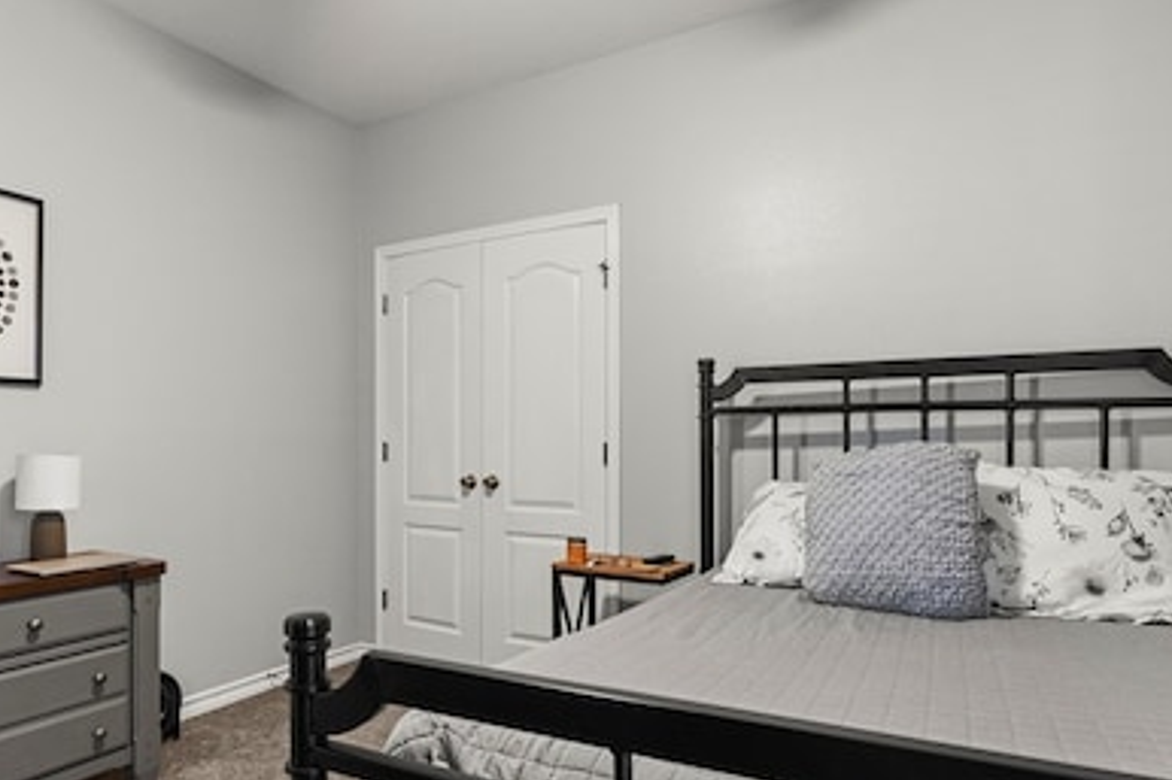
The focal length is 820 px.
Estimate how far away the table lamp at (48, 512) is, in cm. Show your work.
Endpoints: (47, 453), (47, 560)
True size ≈ 33.7 cm
Apparent size = 560 - 453 = 107 px
Depth = focal length × true size / apparent size = 820 × 33.7 / 107 = 258.3 cm
